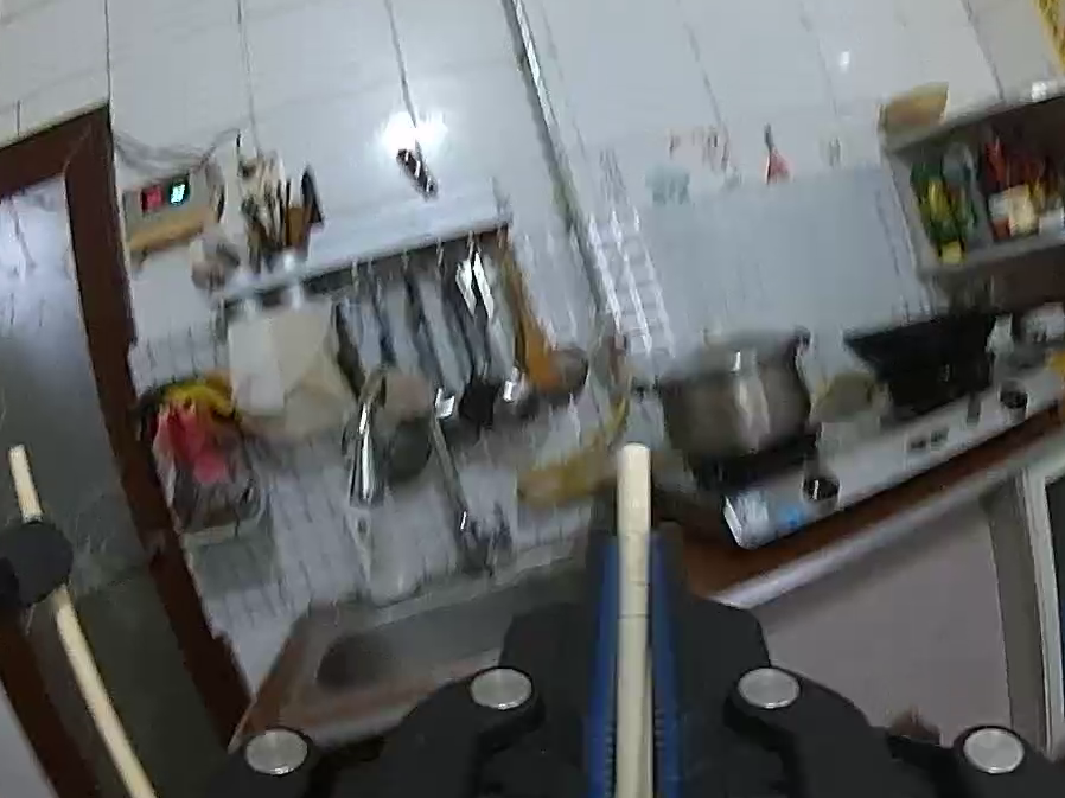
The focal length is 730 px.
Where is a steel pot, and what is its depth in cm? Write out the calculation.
Location: (734, 399)
Edge pixels: (662, 411), (806, 387)
Apparent size = √((806 − 662)² + (411 − 387)²) = 146 px
Real size ≈ 23.7 cm
Distance from the camera = focal length × real size / apparent size = 730 × 23.7 / 146 = 118.5 cm
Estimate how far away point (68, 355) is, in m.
1.201
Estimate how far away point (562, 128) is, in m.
1.491
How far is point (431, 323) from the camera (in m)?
1.323
